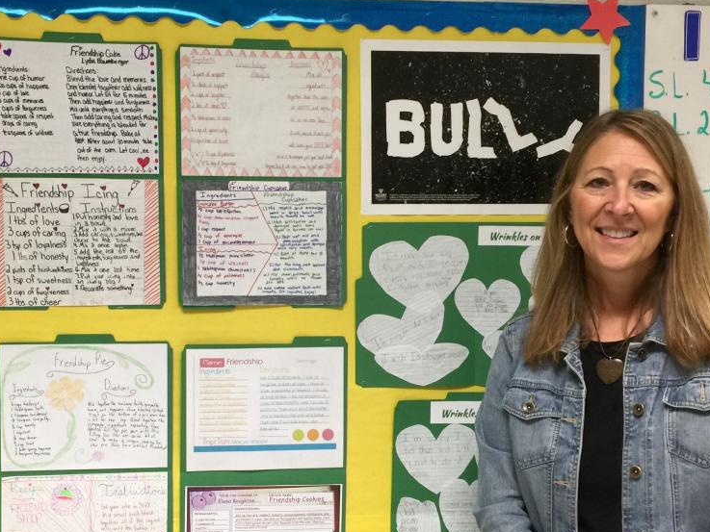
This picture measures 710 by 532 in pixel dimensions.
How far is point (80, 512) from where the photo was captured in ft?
5.04

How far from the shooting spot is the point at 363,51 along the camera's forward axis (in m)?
1.65

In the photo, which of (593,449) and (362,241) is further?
(362,241)

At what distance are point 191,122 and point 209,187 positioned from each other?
0.39 feet

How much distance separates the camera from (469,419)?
167 centimetres

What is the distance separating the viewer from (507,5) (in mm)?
1694

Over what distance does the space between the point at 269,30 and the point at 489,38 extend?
0.41 meters

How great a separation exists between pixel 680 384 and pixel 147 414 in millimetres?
895

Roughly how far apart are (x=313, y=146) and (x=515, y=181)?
15.3 inches

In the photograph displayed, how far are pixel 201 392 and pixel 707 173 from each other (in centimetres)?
105

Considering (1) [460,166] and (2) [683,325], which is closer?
(2) [683,325]

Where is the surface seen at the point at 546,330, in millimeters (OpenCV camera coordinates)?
(301, 103, 1404)

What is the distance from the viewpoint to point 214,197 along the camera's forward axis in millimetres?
1588

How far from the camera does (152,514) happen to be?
156 cm

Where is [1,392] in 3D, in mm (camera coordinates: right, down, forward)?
(-631, 224, 1515)

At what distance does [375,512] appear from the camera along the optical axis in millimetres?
1636

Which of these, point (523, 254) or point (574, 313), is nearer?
point (574, 313)

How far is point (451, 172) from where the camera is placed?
1667mm

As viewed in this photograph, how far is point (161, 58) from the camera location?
62.2 inches

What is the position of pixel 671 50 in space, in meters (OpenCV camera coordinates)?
(0.60, -0.41, 1.75)

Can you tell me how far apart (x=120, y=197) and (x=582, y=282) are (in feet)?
2.65
